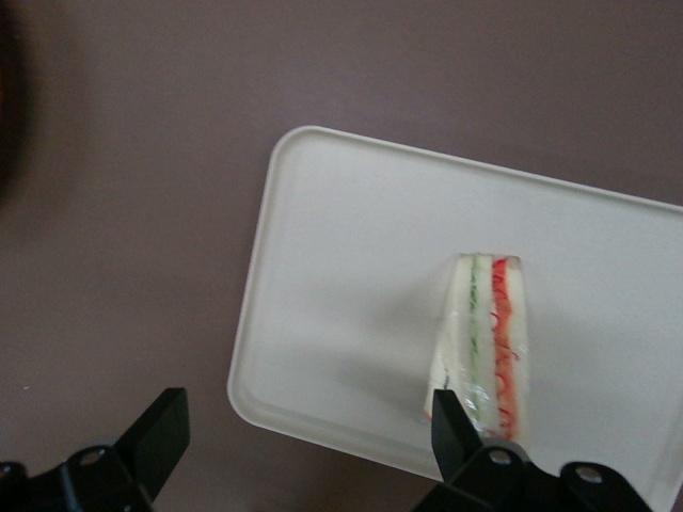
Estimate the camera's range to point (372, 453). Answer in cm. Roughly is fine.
37 cm

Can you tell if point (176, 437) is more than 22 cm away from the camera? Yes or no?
no

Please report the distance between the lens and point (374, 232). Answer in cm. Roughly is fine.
34 cm

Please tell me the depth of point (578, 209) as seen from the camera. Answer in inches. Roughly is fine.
12 in

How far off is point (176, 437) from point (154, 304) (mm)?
271 mm

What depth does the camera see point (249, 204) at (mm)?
355 mm

